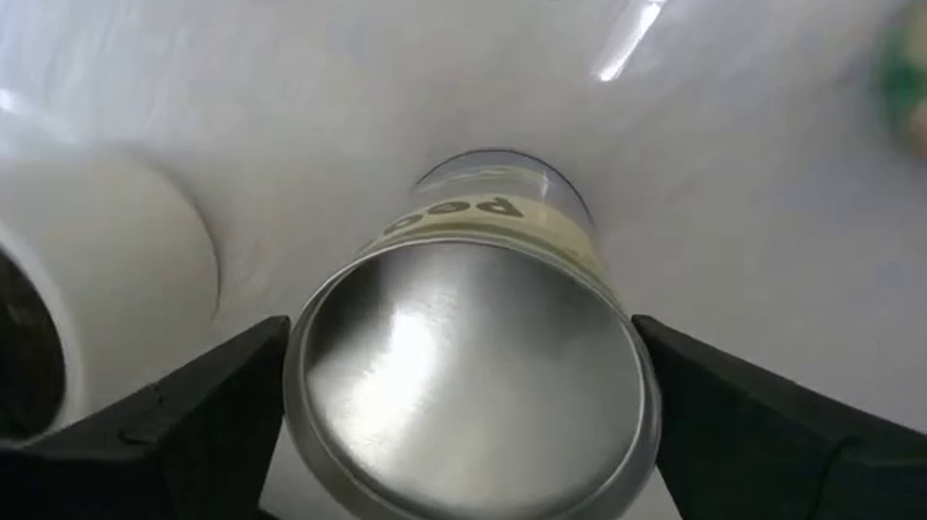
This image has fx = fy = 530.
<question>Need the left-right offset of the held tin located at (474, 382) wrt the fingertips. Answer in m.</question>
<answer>right by 0.002</answer>
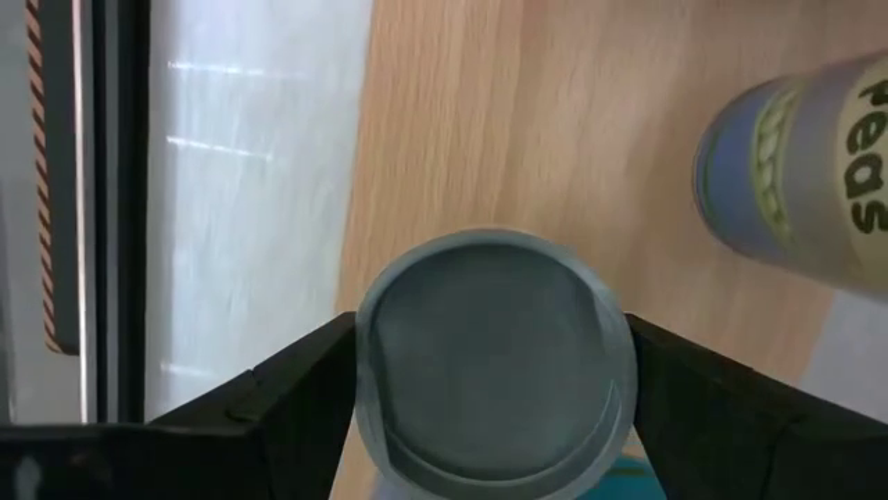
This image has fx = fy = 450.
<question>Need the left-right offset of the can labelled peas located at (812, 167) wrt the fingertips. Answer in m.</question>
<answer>right by 0.078</answer>
